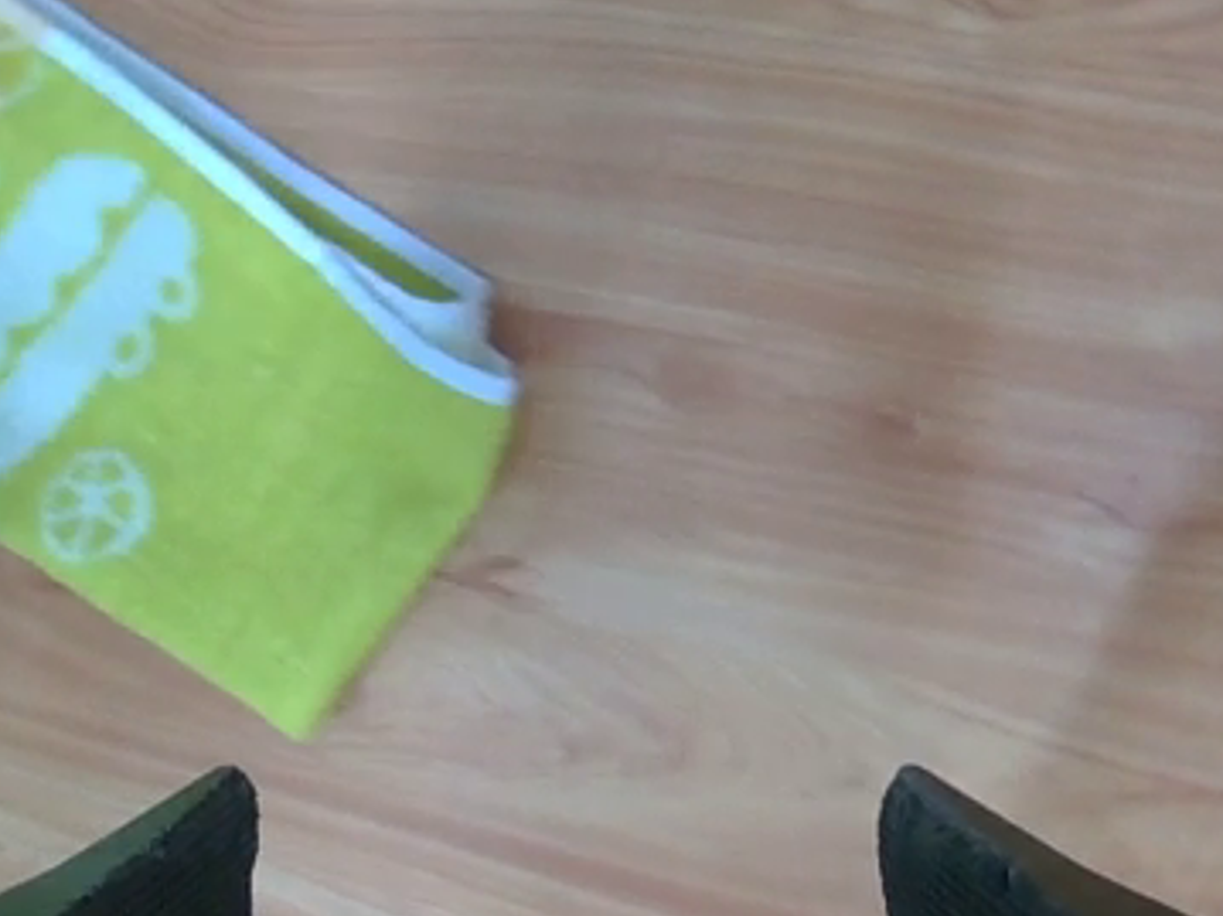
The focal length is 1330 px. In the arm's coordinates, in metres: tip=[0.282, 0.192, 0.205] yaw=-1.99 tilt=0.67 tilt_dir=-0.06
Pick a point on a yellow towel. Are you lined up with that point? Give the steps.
Yellow towel: pixel (219, 396)
Going straight down, the gripper lands at: (785, 537)
Gap right in the picture ≈ -0.146 m
Gap up in the picture ≈ 0.032 m
Picture right, in the arm's axes = (cos(yaw), sin(yaw)) = (cos(-1.99), sin(-1.99)) = (-0.407, -0.913)
Picture up, in the arm's axes = (-sin(yaw), cos(yaw)) = (0.913, -0.407)
Move = gap right × picture right + gap up × picture up = -0.146 × (-0.407, -0.913) + 0.032 × (0.913, -0.407) = (0.089, 0.120) m
Goal = tip + move = (0.282, 0.192) + (0.089, 0.120) = (0.371, 0.312) m
Length of the move = √(0.089² + 0.120²) = 0.149 m
Lined up (within 0.02 m)? 0.149 ≥ 0.02, so no
